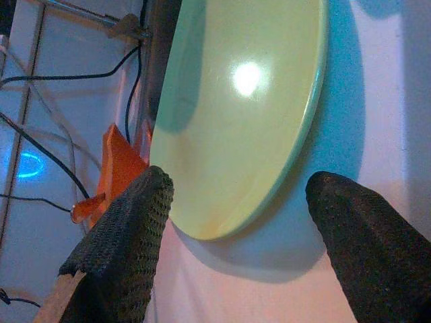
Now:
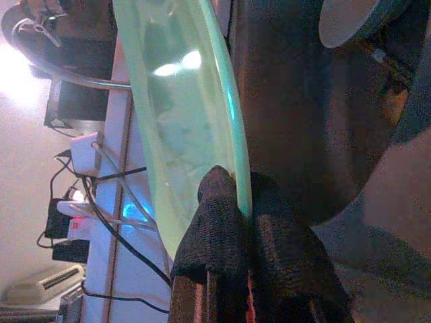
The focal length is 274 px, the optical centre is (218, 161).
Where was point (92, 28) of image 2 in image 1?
out of view
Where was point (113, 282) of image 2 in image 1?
[13, 184]
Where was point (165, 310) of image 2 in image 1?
[69, 210]
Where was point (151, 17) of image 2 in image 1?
out of view
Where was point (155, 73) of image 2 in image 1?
out of view
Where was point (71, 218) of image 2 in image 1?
out of view
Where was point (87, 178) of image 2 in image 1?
out of view
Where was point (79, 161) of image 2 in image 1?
out of view
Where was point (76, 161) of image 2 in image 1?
out of view
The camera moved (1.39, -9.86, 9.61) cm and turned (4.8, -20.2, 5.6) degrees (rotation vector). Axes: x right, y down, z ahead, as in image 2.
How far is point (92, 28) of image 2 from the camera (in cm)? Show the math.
In image 1: out of view, so can't triangulate
Estimated depth ≈ 56.5 cm
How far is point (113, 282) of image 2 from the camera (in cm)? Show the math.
In image 1: (13, 184)
Lens distortion: small
With the camera's turn undone = (13, 184) rotated by (-4.8, 20.2, -5.6) degrees = (138, 214)
Shift in y = 214 − 282 = -68 px
Pixels from centre = 214 − 161 = 53 px
Depth = (focal length × move down − pixels from centre × move ahead) / shift = (274 × (-9.86) − 53 × 9.61) / (-68) = (-2701.64 − 509.33) / (-68) = -3210.97 / (-68) = 47.2 cm
